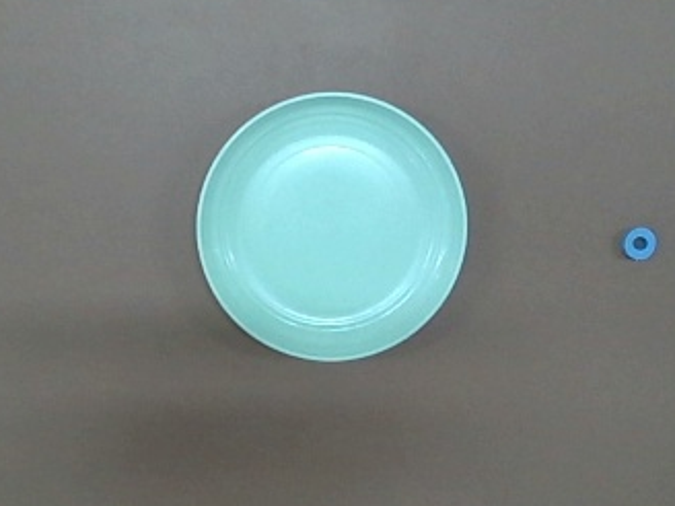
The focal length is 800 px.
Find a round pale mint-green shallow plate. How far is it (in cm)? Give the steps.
Position in the image: (332, 212)
Edges: (198, 227), (466, 227)
Apparent span = 466 − 198 = 268 px
Physical span ≈ 19.6 cm
Distance = focal length × physical span / apparent span = 800 × 19.6 / 268 = 58.5 cm
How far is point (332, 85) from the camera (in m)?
0.593
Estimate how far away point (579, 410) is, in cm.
63.0
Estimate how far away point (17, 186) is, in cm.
59.7
